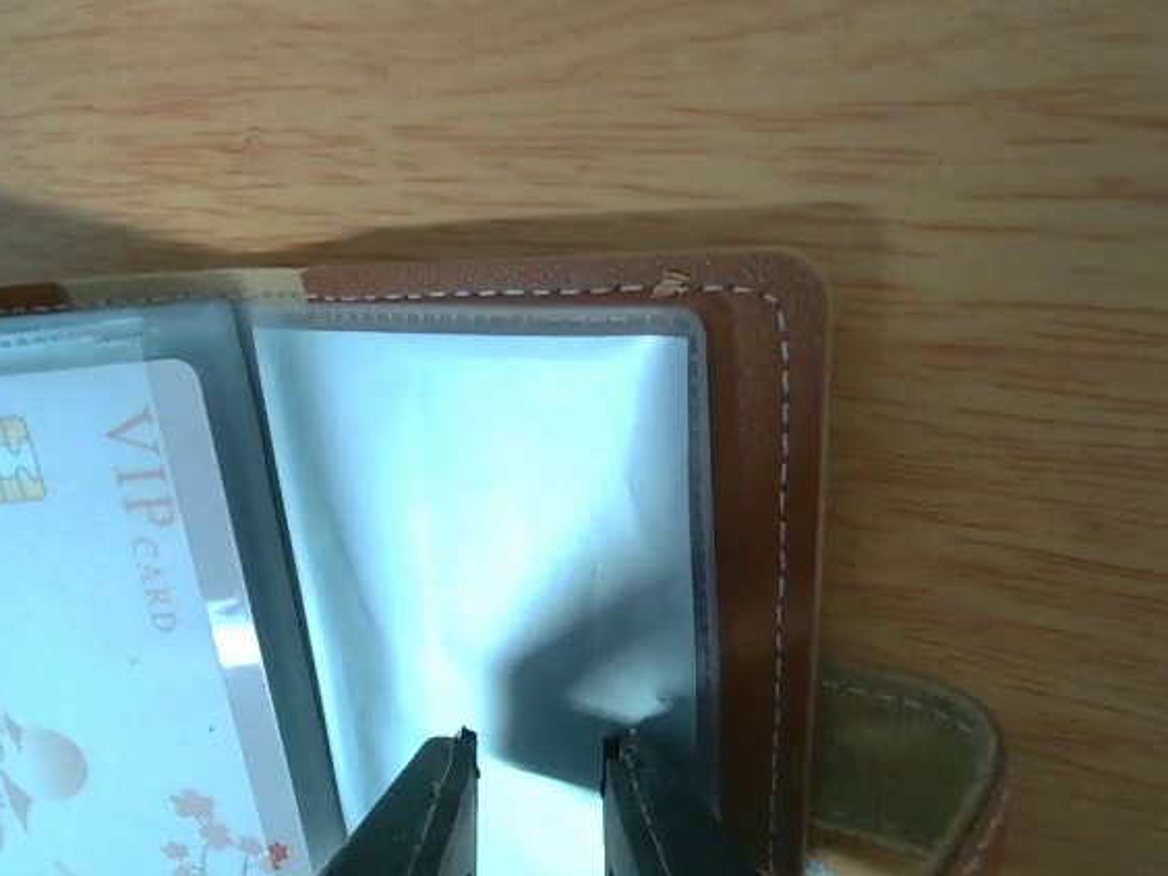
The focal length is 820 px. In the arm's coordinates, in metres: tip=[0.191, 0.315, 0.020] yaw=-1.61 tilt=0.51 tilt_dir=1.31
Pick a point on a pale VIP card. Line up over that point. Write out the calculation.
Pale VIP card: pixel (50, 661)
Spot straight below the gripper: (558, 756)
Gap right in the picture: about -0.072 m
Gap up in the picture: about 0.002 m
Picture right, in the arm's axes = (cos(yaw), sin(yaw)) = (cos(-1.61), sin(-1.61)) = (-0.039, -0.999)
Picture up, in the arm's axes = (-sin(yaw), cos(yaw)) = (0.999, -0.039)
Move = gap right * picture right + gap up * picture up = -0.072 * (-0.039, -0.999) + 0.002 * (0.999, -0.039) = (0.005, 0.072) m
New position = tip + move = (0.191, 0.315) + (0.005, 0.072) = (0.196, 0.387) m
Length of the move = sqrt(0.005^2 + 0.072^2) = 0.072 m
Lined up already (within 0.02 m)? 0.072 >= 0.02, so no
